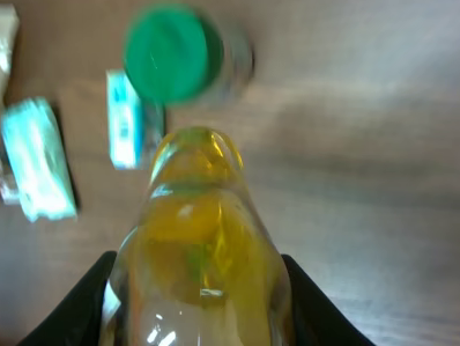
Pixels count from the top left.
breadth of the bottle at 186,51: 5.8 cm
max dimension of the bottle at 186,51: 9.3 cm
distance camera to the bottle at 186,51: 23.4 cm
